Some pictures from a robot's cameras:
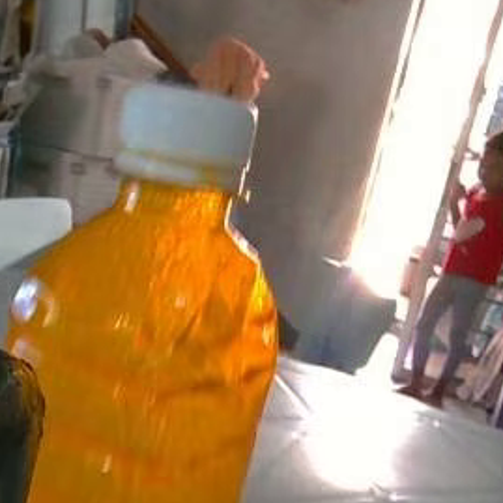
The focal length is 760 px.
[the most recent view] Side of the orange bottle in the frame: left.
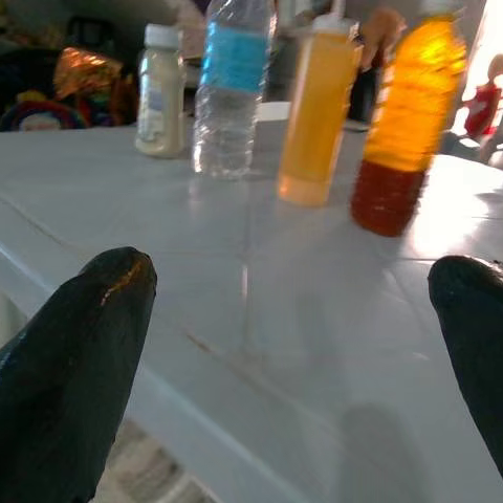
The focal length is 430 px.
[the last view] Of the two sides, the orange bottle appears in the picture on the right.
